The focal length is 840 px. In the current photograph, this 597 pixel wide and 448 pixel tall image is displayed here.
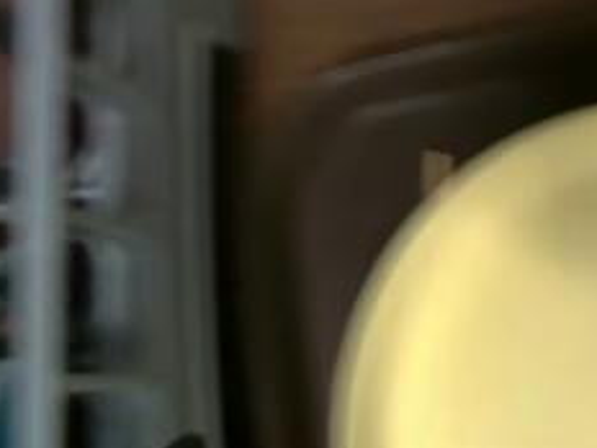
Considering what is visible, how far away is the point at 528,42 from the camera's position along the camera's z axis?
26.5cm

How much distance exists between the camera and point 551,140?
241mm

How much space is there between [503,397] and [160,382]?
10.0 cm

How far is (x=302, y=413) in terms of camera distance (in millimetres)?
271

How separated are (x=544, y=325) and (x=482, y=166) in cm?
5.2

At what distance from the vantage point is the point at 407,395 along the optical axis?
0.258 metres

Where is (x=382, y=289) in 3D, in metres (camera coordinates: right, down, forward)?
(0.026, 0.020, 0.252)

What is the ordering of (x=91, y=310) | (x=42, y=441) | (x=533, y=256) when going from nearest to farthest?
(x=42, y=441) → (x=91, y=310) → (x=533, y=256)

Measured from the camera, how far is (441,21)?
0.915 feet

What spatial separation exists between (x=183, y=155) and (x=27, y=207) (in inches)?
3.00

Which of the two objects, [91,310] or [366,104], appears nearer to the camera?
[91,310]

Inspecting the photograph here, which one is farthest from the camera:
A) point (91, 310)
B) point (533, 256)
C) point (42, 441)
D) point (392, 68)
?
point (392, 68)

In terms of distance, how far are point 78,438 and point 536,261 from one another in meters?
0.137

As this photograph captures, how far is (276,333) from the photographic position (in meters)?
0.277

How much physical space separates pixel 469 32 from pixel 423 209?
6.2 cm

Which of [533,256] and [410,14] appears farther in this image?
[410,14]

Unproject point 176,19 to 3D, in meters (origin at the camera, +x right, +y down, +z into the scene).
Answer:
(-0.039, -0.066, 0.275)

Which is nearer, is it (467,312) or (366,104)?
(467,312)

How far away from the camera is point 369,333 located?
254 millimetres

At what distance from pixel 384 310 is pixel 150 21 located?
114mm

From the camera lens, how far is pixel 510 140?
26.2cm

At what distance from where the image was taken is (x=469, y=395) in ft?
0.832

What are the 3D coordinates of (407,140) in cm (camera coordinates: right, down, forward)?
(3.7, -2.8, 27.4)
